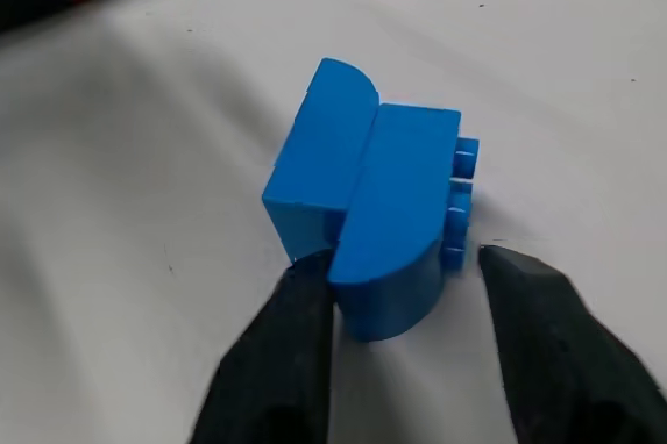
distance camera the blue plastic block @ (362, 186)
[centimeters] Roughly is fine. 9cm
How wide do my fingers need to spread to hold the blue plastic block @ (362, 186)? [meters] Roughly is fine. 0.05m
